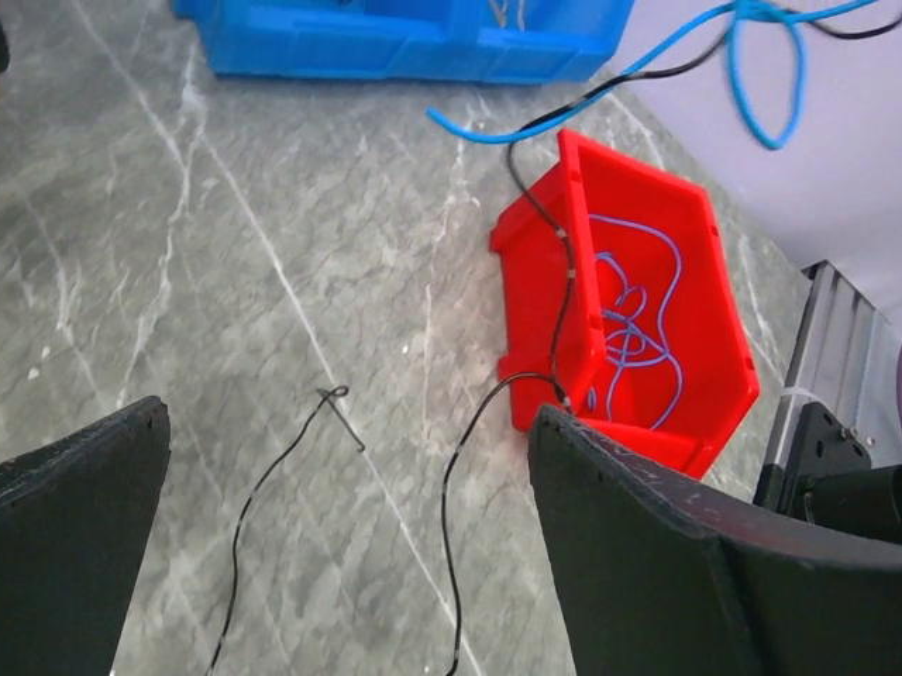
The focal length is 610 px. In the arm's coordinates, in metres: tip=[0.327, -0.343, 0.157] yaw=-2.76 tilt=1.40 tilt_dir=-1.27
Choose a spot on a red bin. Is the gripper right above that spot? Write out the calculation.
Red bin: at (601, 183)
Where the gripper would land: (223, 519)
Gap right in the image ≈ 0.188 m
Gap up in the image ≈ 0.205 m
Image right, in the arm's axes = (cos(yaw), sin(yaw)) = (cos(-2.76), sin(-2.76)) = (-0.928, -0.372)
Image up, in the arm's axes = (-sin(yaw), cos(yaw)) = (0.372, -0.928)
Move = gap right * image right + gap up * image up = 0.188 * (-0.928, -0.372) + 0.205 * (0.372, -0.928) = (-0.098, -0.260) m
Goal = tip + move = (0.327, -0.343) + (-0.098, -0.260) = (0.229, -0.603) m
Length of the move = sqrt((-0.098)^2 + (-0.260)^2) = 0.278 m
Lined up (within 0.02 m)? 0.278 >= 0.02, so no
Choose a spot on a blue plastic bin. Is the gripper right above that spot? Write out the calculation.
Blue plastic bin: at (293, 38)
Where the gripper would land: (223, 519)
Gap right in the image ≈ -0.007 m, after correcting for the viewing angle (in raw pixels, the point is right of the landing spot)
Gap up in the image ≈ 0.235 m
Image right, in the arm's axes = (cos(yaw), sin(yaw)) = (cos(-2.76), sin(-2.76)) = (-0.928, -0.372)
Image up, in the arm's axes = (-sin(yaw), cos(yaw)) = (0.372, -0.928)
Move = gap right * image right + gap up * image up = -0.007 * (-0.928, -0.372) + 0.235 * (0.372, -0.928) = (0.094, -0.215) m
Goal = tip + move = (0.327, -0.343) + (0.094, -0.215) = (0.421, -0.558) m
Length of the move = sqrt(0.094^2 + (-0.215)^2) = 0.235 m
Lined up (within 0.02 m)? 0.235 >= 0.02, so no
